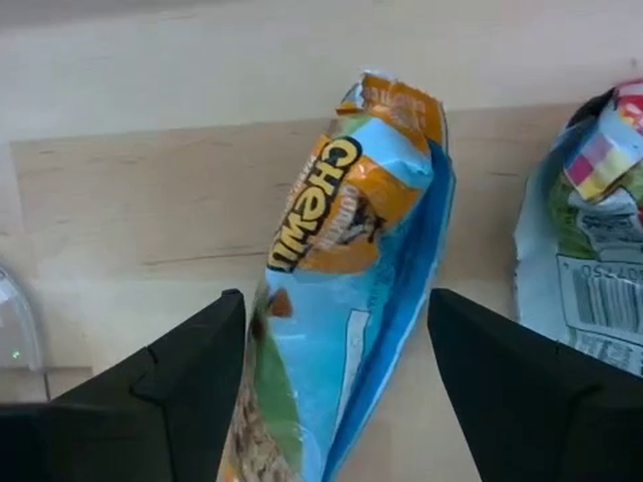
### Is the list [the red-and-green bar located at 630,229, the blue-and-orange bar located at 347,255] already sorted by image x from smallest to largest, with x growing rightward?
no

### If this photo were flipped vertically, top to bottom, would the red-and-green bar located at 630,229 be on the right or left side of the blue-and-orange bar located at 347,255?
right

